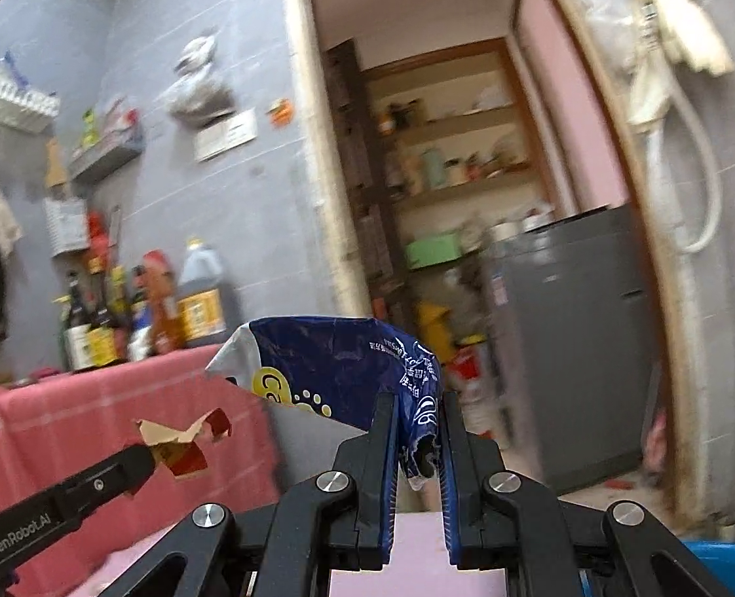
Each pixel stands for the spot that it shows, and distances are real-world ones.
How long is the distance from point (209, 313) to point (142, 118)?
674 millimetres

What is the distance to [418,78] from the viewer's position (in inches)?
81.09

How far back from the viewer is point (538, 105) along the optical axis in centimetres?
176.3

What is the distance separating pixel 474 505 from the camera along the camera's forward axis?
7.1 centimetres

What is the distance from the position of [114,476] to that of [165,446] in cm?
3.6

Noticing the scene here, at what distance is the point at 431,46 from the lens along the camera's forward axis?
6.390ft

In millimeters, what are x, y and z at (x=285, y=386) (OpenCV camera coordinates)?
(-35, 37, 166)

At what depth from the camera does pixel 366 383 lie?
144 millimetres

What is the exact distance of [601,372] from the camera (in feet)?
3.41

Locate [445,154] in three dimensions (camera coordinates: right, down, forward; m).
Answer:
(0.415, -0.790, 2.072)

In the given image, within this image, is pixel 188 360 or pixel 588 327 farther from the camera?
pixel 588 327

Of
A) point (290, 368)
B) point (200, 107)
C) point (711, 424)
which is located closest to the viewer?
point (290, 368)

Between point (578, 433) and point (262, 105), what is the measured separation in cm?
127.1

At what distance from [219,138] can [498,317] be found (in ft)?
3.44

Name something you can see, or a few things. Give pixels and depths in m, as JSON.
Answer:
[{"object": "crumpled blue snack bag", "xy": [337, 370], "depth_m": 0.151}, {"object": "cardboard scrap", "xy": [183, 442], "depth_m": 0.181}]

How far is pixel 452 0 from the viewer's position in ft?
5.70

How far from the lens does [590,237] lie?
41.12 inches

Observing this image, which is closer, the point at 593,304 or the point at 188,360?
the point at 188,360
